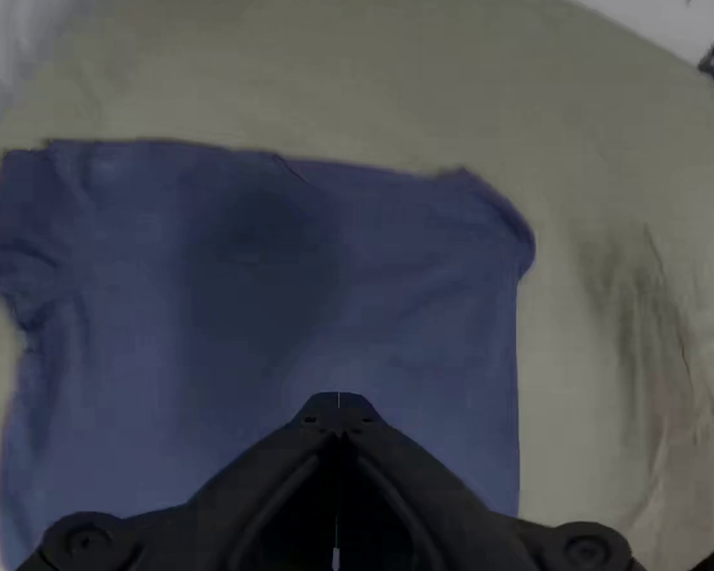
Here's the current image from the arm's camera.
what is the distance from camera to the point at column 555, row 56 minus the distance to the point at column 103, row 296
No need to be exact. Answer: Approximately 9 inches.
Say the depth of the point at column 598, row 390. No need to be exact. Answer: I'd say 11 inches.
How much distance separates the camera from the point at column 306, row 329? No need to be exact. Answer: 10 inches.
Report the depth value at the point at column 288, row 157. No need to be exact. Answer: Its depth is about 12 inches.
What's the distance from my viewpoint to the point at column 278, row 355? No need to be exact. Answer: Depth: 10 inches.
What depth does the camera see the point at column 524, row 308 at? No need to be exact. Answer: Approximately 11 inches.
